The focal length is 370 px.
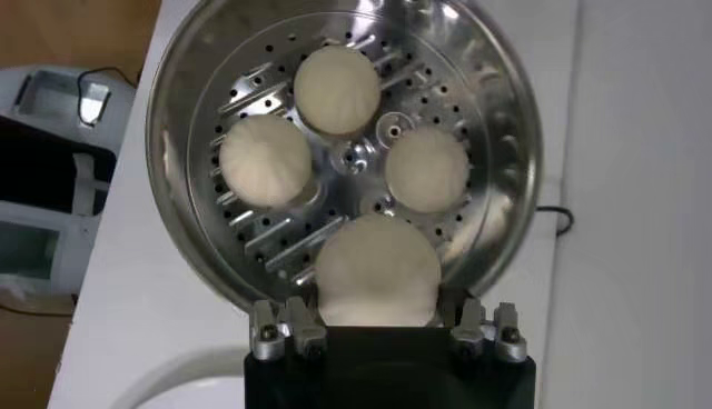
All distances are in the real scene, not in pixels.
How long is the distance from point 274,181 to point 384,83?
151 millimetres

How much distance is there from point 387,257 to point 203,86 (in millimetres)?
226

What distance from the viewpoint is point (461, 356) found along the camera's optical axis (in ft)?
0.486

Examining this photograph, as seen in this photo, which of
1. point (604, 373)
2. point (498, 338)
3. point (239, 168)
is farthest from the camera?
point (604, 373)

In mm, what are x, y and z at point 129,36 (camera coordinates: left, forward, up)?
(762, 1193, 562)

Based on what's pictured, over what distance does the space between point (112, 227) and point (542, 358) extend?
57.9 centimetres

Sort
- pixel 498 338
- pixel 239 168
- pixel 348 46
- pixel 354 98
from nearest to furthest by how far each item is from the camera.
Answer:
1. pixel 498 338
2. pixel 239 168
3. pixel 354 98
4. pixel 348 46

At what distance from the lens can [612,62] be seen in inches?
21.52

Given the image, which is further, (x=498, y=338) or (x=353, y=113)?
(x=353, y=113)

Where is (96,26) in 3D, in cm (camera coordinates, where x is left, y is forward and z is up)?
(86.2, 117.9, 58.8)

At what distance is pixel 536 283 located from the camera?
1.662 feet

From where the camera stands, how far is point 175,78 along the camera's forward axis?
0.858ft

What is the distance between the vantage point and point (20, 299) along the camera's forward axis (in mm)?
891

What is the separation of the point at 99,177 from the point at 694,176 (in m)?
1.190

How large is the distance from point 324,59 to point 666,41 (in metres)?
0.581

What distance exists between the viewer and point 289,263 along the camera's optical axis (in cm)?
32.2

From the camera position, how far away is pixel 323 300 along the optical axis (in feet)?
0.731

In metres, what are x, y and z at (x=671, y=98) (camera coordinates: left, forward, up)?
(-0.475, 0.551, 0.164)

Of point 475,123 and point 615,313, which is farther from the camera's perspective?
point 615,313

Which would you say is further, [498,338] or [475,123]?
[475,123]

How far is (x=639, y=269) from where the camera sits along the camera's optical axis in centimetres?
51.8

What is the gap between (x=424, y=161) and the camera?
303 millimetres

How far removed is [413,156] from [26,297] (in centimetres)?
107.7
